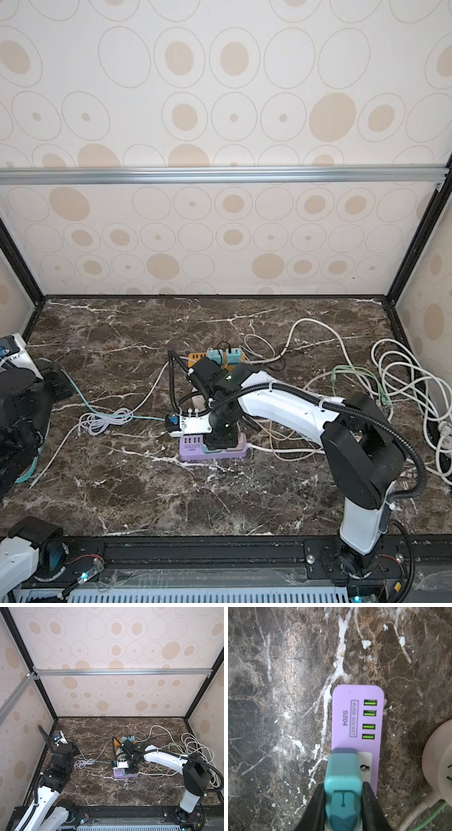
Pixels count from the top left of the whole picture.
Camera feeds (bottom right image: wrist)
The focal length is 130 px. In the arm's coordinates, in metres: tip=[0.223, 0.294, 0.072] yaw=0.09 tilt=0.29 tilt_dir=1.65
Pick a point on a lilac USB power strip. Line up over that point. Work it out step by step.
Lilac USB power strip: pixel (346, 719)
Going straight down, the gripper lands at: (342, 750)
Offset right in the picture ≈ 0.005 m
Offset up in the picture ≈ 0.044 m
Picture right, in the arm's axes = (cos(yaw), sin(yaw)) = (cos(0.09), sin(0.09)) = (0.996, 0.090)
Picture up, in the arm's axes = (-sin(yaw), cos(yaw)) = (-0.090, 0.996)
Move = offset right × picture right + offset up × picture up = 0.005 × (0.996, 0.090) + 0.044 × (-0.090, 0.996) = (0.001, 0.044) m
New position = tip + move = (0.223, 0.294) + (0.001, 0.044) = (0.224, 0.338) m
Distance to move = √(0.001² + 0.044²) = 0.044 m
Lined up before the move (within 0.02 m)? 0.044 ≥ 0.02, so no
